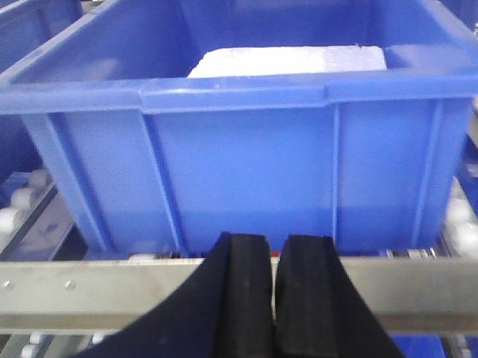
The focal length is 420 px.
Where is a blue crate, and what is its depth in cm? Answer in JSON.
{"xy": [164, 160], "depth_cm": 32.4}
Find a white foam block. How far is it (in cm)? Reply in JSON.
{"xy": [344, 58], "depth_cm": 53.1}
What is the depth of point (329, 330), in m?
0.08
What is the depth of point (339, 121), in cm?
29.4
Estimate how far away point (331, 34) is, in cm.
69.8
